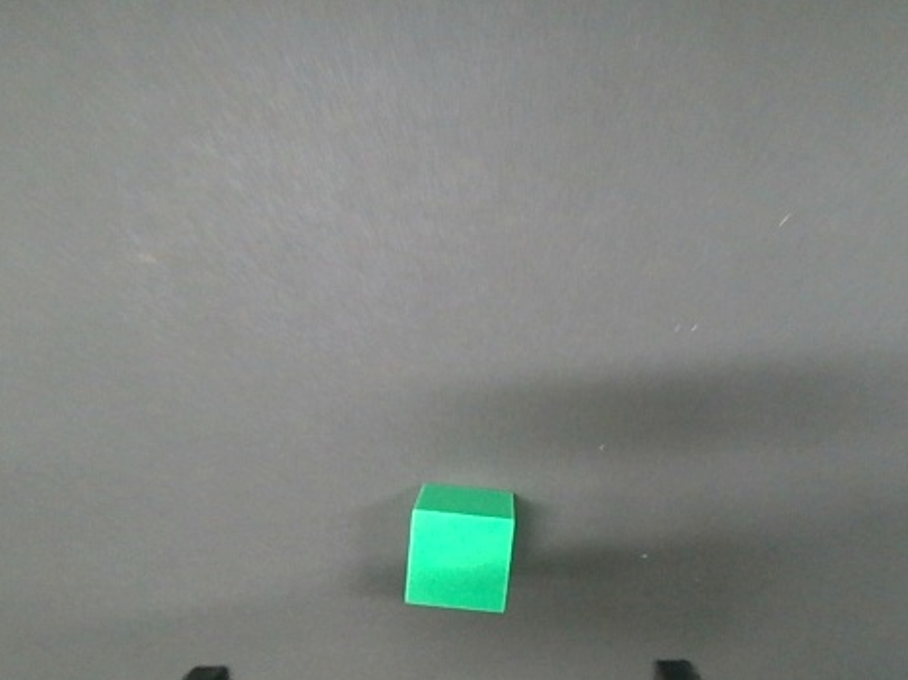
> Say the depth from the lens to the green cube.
10 inches
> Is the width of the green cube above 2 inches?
No
